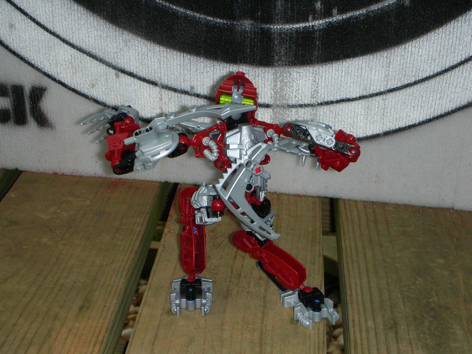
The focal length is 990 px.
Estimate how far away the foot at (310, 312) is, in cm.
76.1
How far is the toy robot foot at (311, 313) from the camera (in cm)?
76.1
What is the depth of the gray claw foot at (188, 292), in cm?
77.8
